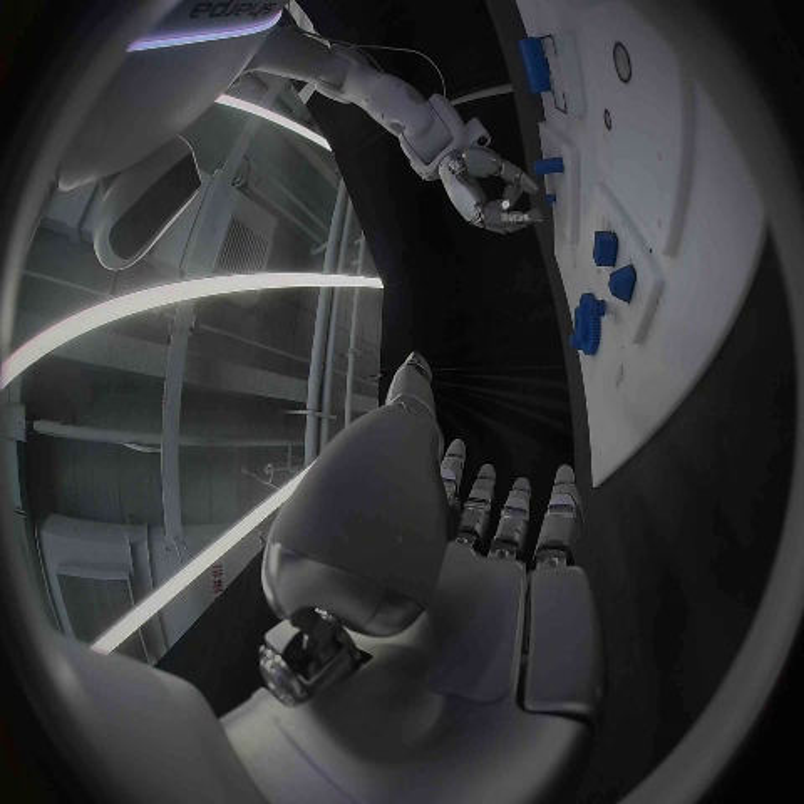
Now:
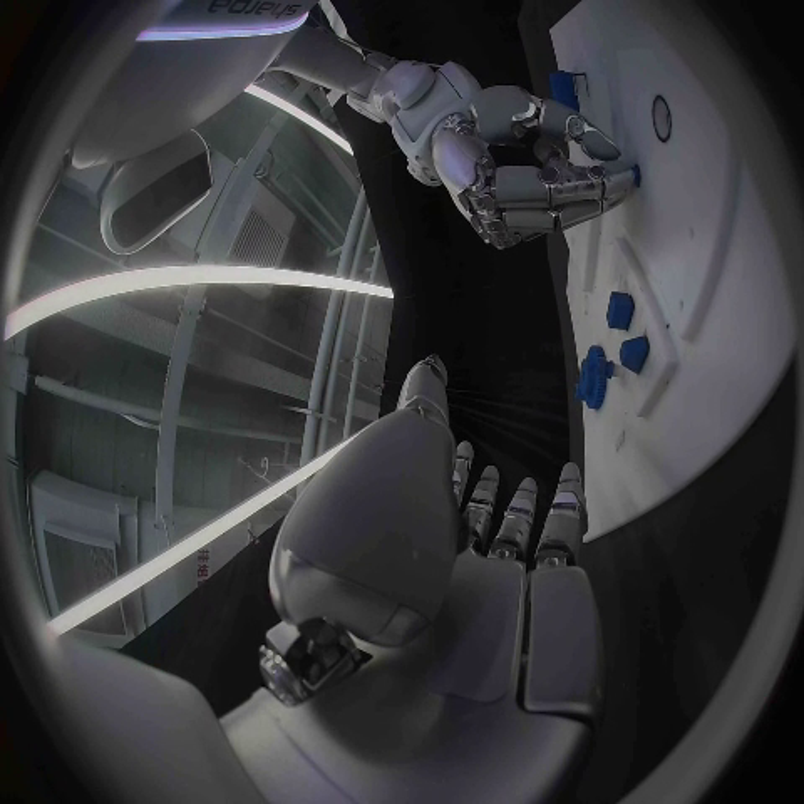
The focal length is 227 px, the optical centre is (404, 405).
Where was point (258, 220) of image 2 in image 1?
[240, 228]
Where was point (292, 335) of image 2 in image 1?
[284, 338]
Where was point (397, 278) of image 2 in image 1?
[385, 267]
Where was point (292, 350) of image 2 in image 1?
[285, 354]
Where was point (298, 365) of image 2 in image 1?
[294, 368]
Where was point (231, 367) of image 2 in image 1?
[227, 379]
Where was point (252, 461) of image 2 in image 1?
[256, 469]
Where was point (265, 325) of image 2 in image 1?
[257, 332]
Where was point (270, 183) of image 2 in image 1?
[249, 190]
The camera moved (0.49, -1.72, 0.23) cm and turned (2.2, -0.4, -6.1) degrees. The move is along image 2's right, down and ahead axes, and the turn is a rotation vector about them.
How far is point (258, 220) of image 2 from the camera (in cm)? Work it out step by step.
Same point in image 1: (240, 228)
Lens distortion: too large to triangulate
Depth ≈ 175.4 cm
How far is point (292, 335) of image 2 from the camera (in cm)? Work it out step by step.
Same point in image 1: (284, 338)
Lens distortion: too large to triangulate
Depth ≈ 218.9 cm
